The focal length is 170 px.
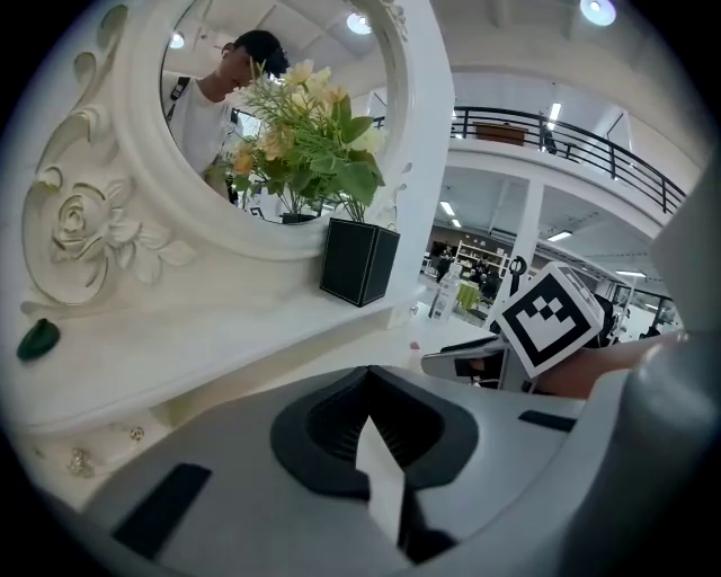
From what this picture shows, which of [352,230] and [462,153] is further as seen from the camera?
[462,153]

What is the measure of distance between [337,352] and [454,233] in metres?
4.800

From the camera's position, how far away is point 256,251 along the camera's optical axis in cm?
19.4

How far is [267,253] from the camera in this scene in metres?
0.207

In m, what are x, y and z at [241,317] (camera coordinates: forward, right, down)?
(0.161, -0.133, 0.034)

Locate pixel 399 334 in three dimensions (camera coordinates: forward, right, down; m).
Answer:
(0.375, 0.081, 0.109)

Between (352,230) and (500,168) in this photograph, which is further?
(500,168)

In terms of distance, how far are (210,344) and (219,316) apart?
49mm

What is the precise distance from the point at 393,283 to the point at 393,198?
22.1 cm

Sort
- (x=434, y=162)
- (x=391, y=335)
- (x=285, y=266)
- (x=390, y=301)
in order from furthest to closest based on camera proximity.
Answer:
(x=434, y=162) → (x=391, y=335) → (x=390, y=301) → (x=285, y=266)

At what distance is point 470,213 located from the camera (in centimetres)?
354.3

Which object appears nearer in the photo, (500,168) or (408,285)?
(408,285)

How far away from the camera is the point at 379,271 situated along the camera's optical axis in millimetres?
260

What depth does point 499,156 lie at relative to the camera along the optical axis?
1.722 metres

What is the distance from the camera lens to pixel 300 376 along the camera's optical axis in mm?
209

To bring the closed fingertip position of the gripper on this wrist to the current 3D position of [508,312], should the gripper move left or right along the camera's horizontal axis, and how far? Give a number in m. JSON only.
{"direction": "right", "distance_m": 0.113}

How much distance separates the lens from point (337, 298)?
0.265 metres

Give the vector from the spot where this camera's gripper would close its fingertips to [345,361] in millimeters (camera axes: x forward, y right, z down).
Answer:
(149, -38, 67)

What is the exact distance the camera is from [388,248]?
0.260 m

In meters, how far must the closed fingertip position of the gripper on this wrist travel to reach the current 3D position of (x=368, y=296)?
0.155

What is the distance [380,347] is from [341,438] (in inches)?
9.82

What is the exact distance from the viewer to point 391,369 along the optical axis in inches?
3.82

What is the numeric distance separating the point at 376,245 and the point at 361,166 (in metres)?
0.110

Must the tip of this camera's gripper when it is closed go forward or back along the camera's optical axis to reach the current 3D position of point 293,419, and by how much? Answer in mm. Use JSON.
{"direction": "back", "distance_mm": 56}

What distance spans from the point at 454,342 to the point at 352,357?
274mm

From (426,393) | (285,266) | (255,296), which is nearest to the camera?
(426,393)

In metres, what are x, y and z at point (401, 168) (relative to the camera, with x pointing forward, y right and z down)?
(0.367, 0.093, -0.292)
